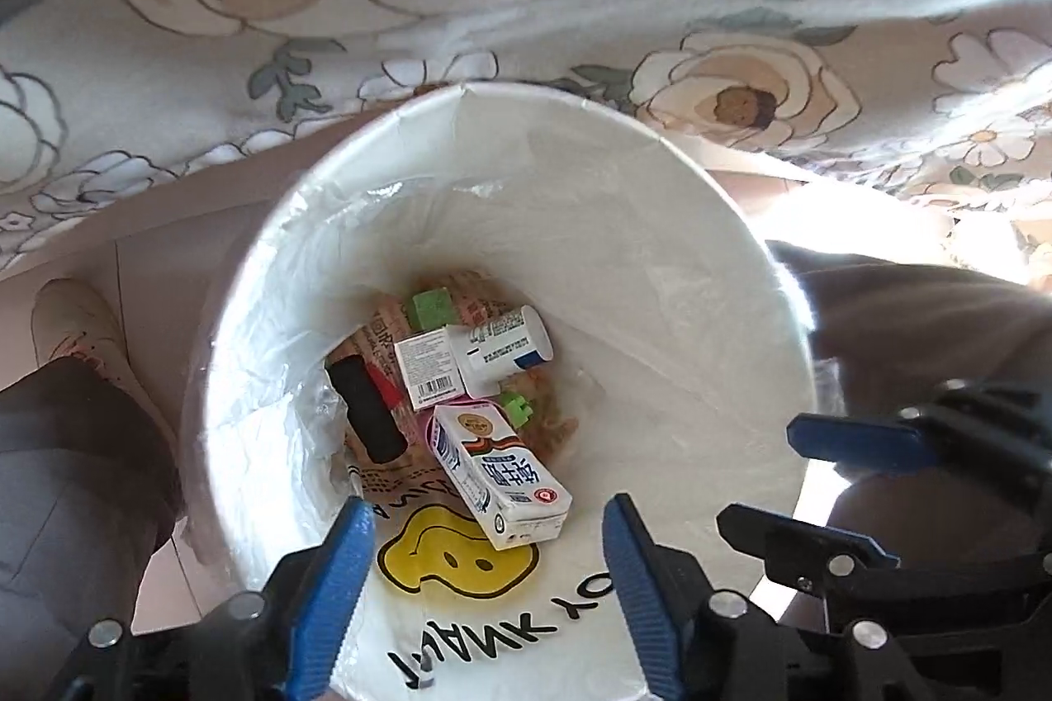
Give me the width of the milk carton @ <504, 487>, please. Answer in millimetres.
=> About 57 millimetres.
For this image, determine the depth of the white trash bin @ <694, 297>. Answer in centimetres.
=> Maybe 23.3 centimetres.
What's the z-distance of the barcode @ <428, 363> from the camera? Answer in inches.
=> Looks like 15.3 inches.
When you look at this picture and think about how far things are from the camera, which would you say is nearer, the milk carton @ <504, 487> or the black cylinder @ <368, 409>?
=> I'd say the milk carton.
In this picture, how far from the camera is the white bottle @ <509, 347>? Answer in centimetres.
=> Close to 37.8 centimetres.
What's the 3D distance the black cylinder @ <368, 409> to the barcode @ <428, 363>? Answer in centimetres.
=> Close to 5.9 centimetres.
